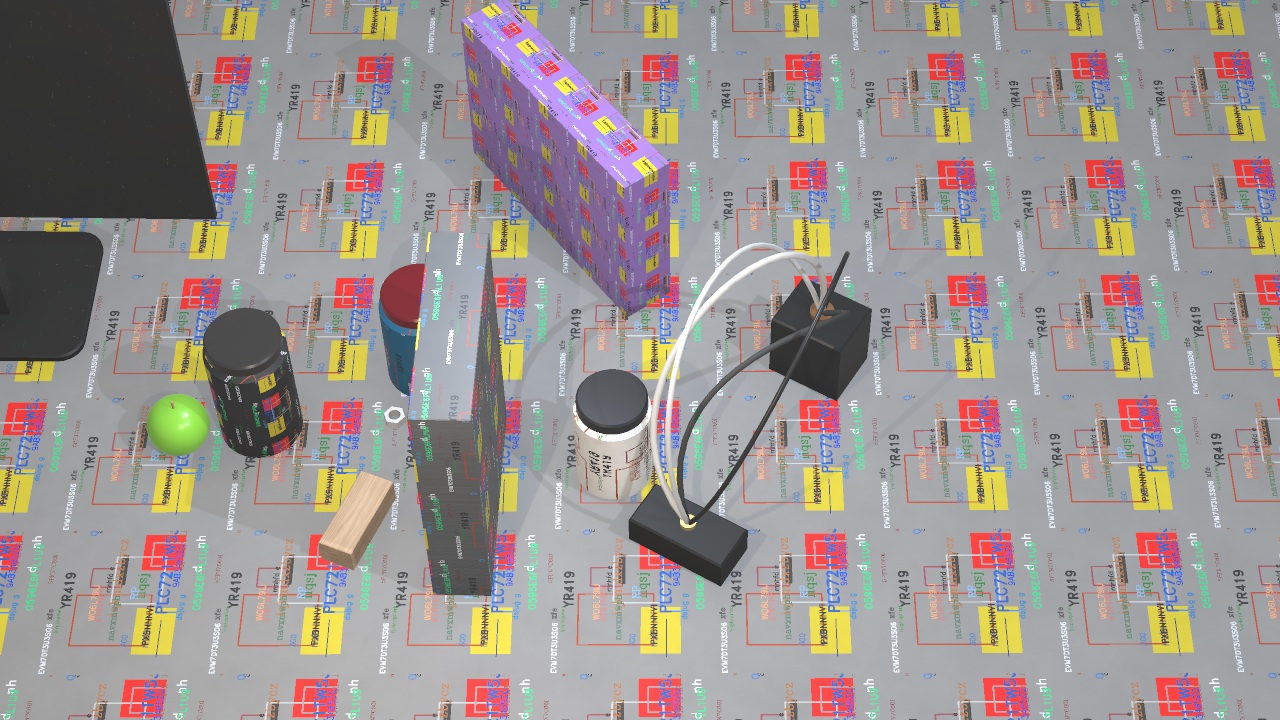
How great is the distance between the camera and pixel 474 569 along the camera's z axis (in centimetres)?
235.5

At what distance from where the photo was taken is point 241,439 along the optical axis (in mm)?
2465

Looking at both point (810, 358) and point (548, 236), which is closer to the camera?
point (810, 358)

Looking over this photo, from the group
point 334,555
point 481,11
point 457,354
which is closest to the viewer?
point 457,354

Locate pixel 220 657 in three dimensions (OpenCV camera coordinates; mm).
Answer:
(-399, 283, 2357)

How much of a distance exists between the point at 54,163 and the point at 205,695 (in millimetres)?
547

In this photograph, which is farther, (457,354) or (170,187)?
(170,187)

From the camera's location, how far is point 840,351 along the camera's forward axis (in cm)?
246.0

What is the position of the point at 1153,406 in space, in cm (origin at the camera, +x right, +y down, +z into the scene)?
(52.2, 4.7, 251.9)

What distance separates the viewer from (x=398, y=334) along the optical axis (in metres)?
2.449

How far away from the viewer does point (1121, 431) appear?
8.204 feet

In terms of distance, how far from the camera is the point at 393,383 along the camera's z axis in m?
2.537

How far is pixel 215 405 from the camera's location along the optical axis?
245.4cm

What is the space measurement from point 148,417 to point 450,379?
1.420 ft

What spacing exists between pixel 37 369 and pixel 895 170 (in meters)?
0.940

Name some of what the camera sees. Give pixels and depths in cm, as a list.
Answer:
- nut (392, 413): 251.9 cm

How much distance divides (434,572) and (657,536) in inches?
8.55

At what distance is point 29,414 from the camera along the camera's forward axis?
253.1cm
